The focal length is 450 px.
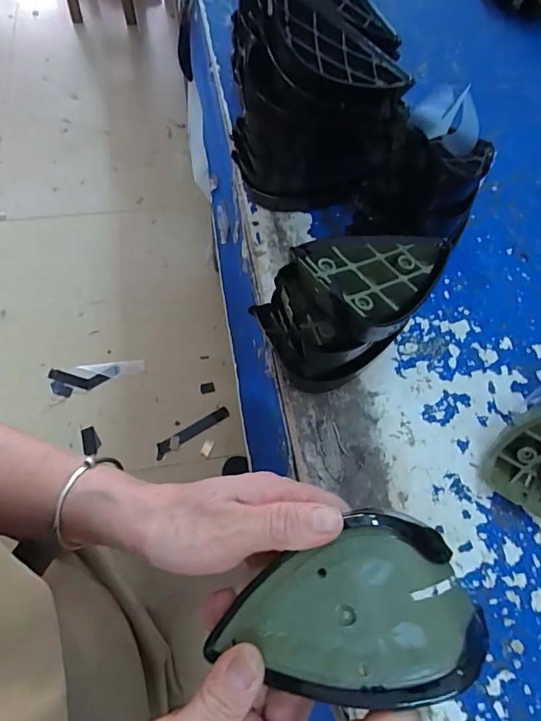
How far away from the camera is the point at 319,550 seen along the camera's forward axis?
0.221 meters

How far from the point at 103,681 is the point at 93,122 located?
5.603ft

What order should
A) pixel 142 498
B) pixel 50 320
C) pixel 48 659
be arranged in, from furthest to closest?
pixel 50 320, pixel 142 498, pixel 48 659

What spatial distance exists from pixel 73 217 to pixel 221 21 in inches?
33.67

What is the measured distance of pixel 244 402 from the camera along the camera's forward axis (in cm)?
47.2

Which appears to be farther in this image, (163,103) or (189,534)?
(163,103)

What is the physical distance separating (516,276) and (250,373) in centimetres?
28.3

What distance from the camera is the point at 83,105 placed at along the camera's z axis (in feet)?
5.144

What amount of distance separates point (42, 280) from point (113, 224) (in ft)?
0.853

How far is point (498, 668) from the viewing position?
11.49 inches

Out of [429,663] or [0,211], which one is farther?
[0,211]

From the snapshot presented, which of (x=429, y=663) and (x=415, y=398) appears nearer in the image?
(x=429, y=663)

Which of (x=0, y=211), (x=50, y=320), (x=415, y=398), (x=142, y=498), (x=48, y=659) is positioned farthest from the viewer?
(x=0, y=211)

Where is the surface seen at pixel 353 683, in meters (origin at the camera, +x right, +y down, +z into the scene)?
(0.036, 0.142, 0.199)

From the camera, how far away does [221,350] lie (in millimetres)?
1151

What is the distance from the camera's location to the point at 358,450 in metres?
0.356

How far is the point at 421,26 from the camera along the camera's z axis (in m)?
0.672

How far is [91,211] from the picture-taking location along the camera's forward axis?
134.4 centimetres

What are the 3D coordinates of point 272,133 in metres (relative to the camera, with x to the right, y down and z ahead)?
(0.002, -0.189, 0.376)

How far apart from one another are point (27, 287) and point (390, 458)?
3.825 feet

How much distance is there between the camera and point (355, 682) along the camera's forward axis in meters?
0.198

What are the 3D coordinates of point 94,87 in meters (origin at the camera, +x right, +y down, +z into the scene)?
(-0.622, -0.966, 1.601)

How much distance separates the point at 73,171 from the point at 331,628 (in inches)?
60.57
